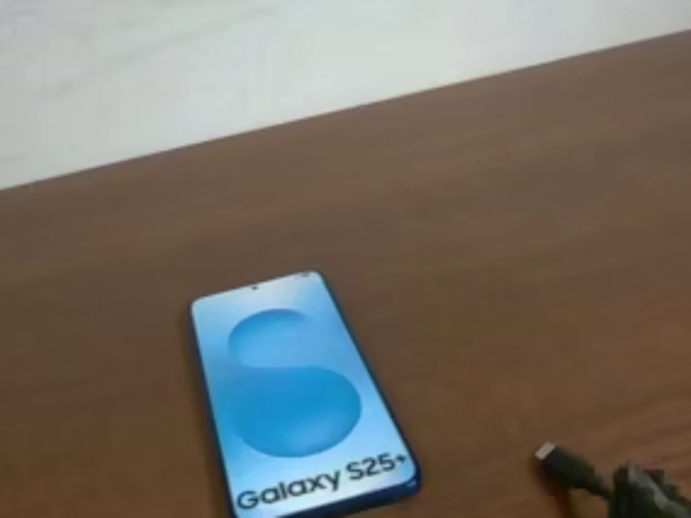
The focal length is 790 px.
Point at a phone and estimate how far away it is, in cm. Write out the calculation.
Location: (310, 441)
Endpoints: (212, 423), (374, 377)
Apparent span = sqrt((374 - 212)**2 + (423 - 377)**2) = 168 px
True span ~ 7.4 cm
Depth = focal length * true span / apparent span = 790 * 7.4 / 168 = 34.8 cm
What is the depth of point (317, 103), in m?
0.640
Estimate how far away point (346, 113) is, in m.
0.641
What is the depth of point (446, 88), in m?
0.649
